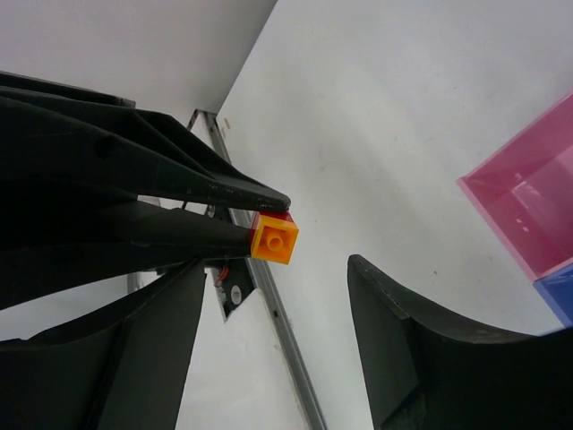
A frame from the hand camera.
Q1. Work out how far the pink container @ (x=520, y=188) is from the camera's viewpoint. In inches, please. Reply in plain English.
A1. Around 10.2 inches.

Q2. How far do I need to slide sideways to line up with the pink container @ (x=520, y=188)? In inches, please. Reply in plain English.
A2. Roughly 7.0 inches to the right.

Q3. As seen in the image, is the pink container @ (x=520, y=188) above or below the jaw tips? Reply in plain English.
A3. In the image, the pink container @ (x=520, y=188) is above the jaw tips.

